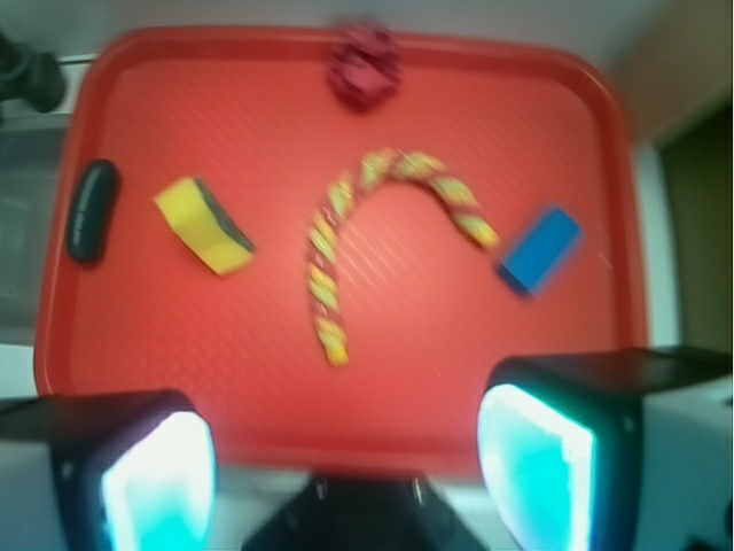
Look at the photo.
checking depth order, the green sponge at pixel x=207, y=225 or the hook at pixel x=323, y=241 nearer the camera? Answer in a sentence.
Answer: Between the green sponge at pixel x=207, y=225 and the hook at pixel x=323, y=241, the one more in the foreground is the green sponge.
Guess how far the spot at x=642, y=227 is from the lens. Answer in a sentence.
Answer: The spot at x=642, y=227 is at a depth of 10.5 in.
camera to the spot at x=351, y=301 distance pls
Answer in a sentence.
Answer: The distance from the camera to the spot at x=351, y=301 is 9.9 in.
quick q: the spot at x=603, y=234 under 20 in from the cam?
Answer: yes
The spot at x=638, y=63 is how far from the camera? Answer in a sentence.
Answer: The picture puts the spot at x=638, y=63 at a depth of 9.7 in.
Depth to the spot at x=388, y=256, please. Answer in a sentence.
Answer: The spot at x=388, y=256 sits 10.1 in from the camera.
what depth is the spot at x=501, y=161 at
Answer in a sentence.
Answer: The estimated depth of the spot at x=501, y=161 from the camera is 10.5 in.
